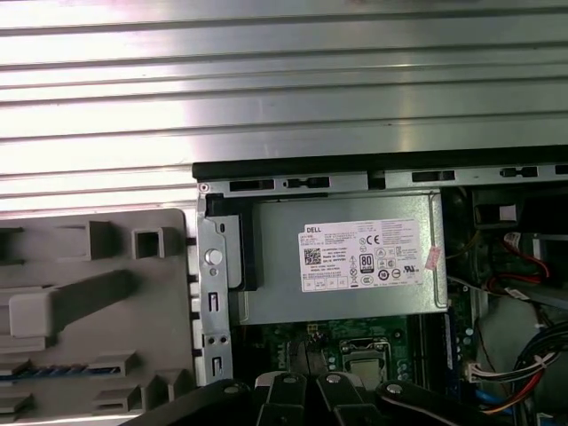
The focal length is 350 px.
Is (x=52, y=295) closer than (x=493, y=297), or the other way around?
(x=52, y=295)

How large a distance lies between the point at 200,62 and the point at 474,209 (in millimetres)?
312

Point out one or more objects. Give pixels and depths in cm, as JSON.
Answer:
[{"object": "ram", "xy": [52, 369], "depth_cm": 35.3}]

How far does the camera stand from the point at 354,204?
0.223m

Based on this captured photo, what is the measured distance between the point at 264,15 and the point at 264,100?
0.314 ft

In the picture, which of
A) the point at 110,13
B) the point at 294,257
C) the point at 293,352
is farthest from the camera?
the point at 110,13

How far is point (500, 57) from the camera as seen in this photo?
0.389 metres

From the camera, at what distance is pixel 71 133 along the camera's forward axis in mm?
379

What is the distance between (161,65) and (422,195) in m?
0.313

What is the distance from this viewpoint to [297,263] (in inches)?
8.72

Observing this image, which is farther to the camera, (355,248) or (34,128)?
(34,128)

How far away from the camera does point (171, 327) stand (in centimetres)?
36.9

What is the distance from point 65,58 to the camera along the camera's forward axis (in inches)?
14.99

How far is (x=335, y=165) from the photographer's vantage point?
0.212 metres

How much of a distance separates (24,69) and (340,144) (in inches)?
13.97

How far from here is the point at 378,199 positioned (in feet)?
0.731

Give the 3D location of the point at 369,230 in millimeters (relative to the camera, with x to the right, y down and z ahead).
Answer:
(55, 8, 223)

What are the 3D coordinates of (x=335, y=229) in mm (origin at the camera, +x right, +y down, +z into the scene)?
(34, 7, 223)
